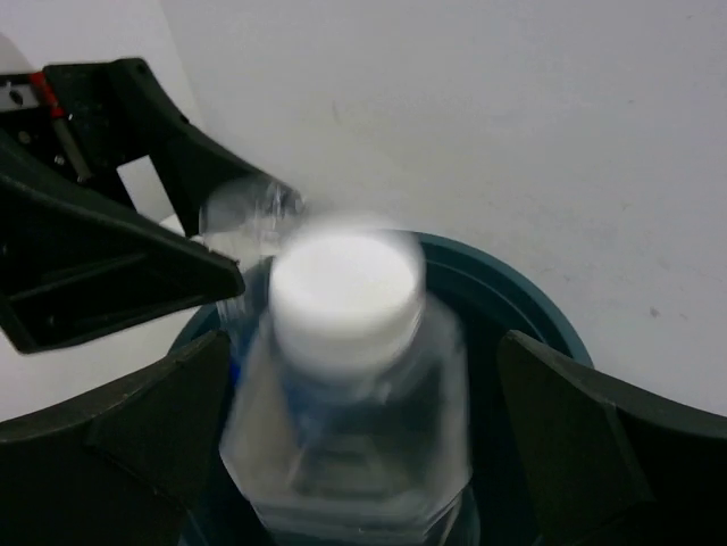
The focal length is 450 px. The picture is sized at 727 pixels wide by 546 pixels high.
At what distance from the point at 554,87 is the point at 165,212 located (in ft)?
2.409

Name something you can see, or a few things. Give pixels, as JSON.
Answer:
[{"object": "white cap", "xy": [347, 296]}]

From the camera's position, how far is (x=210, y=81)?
718mm

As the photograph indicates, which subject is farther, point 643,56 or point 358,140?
point 358,140

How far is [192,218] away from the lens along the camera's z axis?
26.4cm

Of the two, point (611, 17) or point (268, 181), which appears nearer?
point (268, 181)

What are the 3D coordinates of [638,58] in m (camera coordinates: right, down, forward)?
(0.174, -0.144, 0.288)

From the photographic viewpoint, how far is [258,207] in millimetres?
244

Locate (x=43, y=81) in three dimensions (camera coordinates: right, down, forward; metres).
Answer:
(-0.149, -0.090, 0.201)

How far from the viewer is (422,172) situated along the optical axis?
487 millimetres

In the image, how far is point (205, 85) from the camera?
74.0 centimetres

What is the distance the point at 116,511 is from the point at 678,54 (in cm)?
35.4

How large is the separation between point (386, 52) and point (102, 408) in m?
0.430

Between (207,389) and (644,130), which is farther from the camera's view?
(644,130)

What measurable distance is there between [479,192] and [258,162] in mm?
441

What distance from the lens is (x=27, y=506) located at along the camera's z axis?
2.43 inches

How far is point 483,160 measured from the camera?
1.382ft

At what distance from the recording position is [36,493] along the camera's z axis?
0.063 metres
